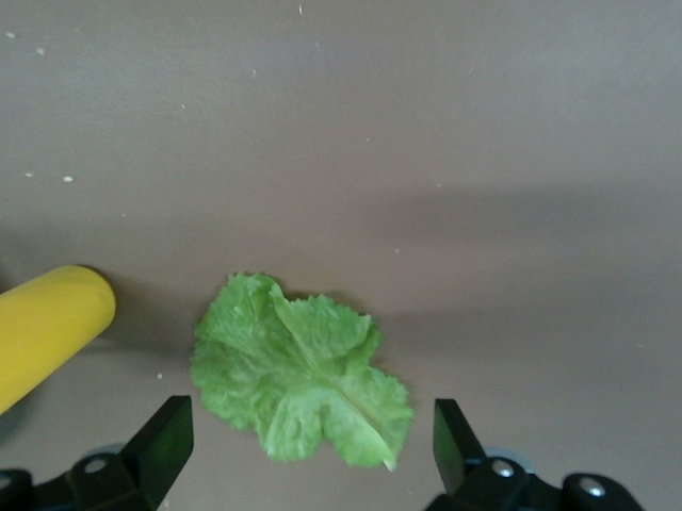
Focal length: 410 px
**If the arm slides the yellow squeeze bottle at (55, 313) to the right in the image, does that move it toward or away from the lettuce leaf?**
toward

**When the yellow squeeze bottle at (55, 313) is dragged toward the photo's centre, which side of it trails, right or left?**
left

